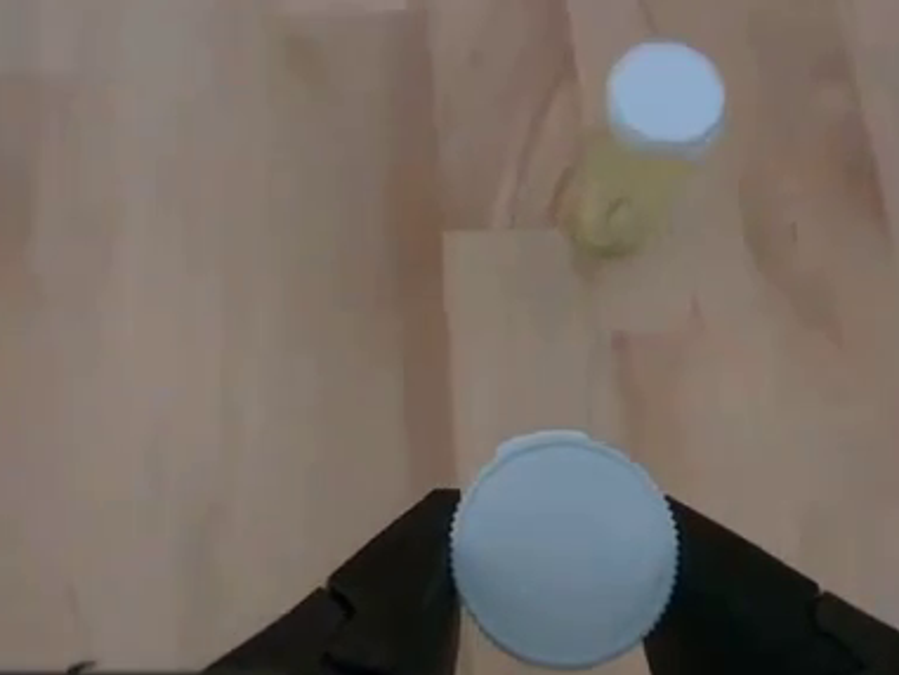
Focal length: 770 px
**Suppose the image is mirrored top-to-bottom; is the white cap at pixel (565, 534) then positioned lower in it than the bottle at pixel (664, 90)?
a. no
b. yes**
a

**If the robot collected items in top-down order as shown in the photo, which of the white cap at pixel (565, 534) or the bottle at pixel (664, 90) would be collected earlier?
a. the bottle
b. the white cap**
a

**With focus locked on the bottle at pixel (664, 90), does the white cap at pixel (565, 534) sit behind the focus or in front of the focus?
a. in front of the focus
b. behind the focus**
a

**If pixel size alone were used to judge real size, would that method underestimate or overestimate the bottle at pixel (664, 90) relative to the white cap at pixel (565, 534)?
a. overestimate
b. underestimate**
b

